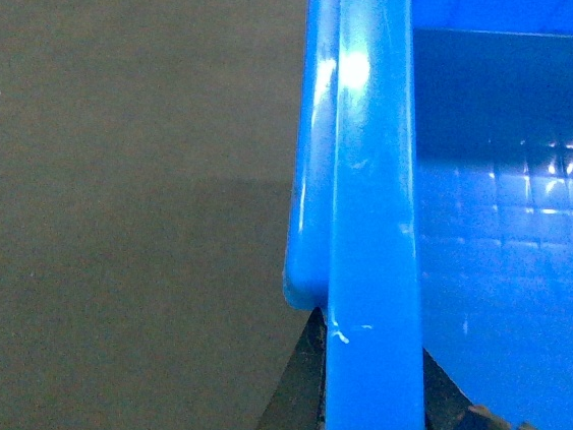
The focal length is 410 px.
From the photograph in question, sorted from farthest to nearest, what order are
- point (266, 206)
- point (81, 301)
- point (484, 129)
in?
1. point (266, 206)
2. point (81, 301)
3. point (484, 129)

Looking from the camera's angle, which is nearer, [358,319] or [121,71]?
[358,319]

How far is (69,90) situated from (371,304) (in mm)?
552

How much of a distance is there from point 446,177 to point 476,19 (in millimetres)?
100

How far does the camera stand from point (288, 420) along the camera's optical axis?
0.202ft

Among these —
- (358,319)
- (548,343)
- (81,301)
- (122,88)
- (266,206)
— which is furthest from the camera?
(122,88)

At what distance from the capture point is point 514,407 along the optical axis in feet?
0.654

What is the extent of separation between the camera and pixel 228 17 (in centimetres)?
56.4

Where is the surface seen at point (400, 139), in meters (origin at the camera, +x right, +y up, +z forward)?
(0.020, 0.013, 0.073)

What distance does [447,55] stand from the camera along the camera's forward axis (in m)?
0.270

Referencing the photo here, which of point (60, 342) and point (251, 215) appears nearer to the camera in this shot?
point (60, 342)

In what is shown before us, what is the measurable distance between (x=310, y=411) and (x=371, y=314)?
1.8 cm

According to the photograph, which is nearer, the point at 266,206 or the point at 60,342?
the point at 60,342

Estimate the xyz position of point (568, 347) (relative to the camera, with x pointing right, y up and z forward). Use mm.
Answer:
(152, -72, 211)

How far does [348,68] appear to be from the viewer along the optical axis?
0.263 feet

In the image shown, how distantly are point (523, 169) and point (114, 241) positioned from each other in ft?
1.102

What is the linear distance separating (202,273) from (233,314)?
0.048 metres

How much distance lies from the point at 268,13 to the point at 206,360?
45.7 cm

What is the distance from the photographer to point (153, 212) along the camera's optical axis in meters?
0.399

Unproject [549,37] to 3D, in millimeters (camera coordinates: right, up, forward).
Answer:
(171, 117, 261)

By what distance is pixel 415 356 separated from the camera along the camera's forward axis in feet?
0.217

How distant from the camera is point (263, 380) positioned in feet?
1.000

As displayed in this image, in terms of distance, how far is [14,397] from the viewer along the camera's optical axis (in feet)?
0.982
